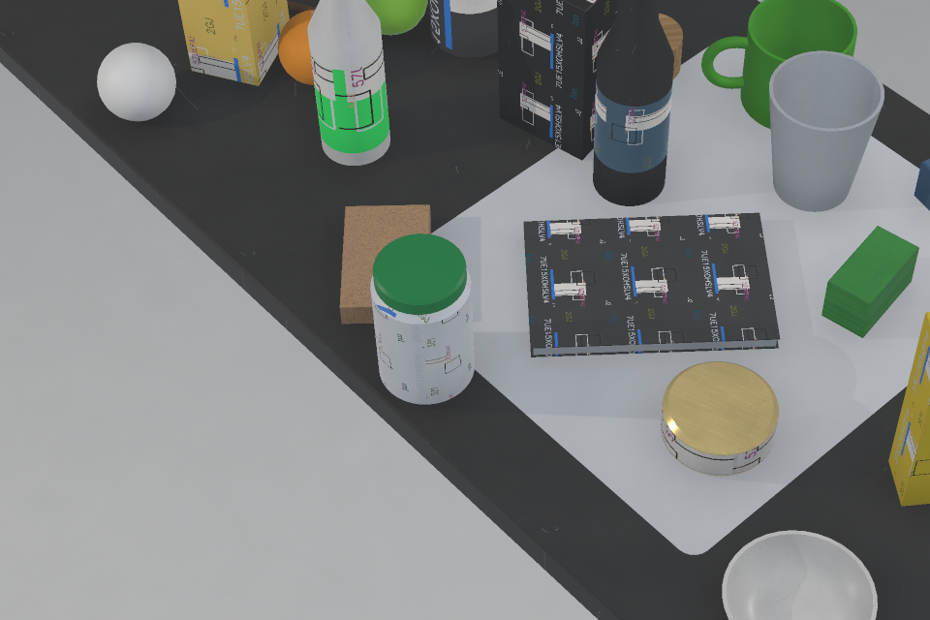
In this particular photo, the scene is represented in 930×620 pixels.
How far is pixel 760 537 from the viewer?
4.364 ft

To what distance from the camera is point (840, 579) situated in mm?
1323

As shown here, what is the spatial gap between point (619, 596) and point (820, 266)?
34.6 centimetres

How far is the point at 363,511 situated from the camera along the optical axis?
7.514ft

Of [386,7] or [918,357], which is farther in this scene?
[386,7]

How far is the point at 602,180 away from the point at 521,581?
79.1cm

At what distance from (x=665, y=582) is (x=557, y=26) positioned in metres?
0.452

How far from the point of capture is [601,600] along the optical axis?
52.39 inches

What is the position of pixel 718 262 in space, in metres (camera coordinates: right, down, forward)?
(0.201, -0.038, 1.506)

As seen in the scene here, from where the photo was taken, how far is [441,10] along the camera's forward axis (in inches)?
64.64

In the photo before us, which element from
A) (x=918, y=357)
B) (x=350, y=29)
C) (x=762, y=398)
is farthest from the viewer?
(x=350, y=29)

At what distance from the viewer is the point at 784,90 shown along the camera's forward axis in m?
1.526

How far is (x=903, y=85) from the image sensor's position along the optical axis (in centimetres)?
272.1

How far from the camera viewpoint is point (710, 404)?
139.0 cm

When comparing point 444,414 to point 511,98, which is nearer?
point 444,414

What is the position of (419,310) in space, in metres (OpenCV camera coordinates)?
(-0.032, 0.000, 1.351)

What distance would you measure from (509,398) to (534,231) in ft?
0.527
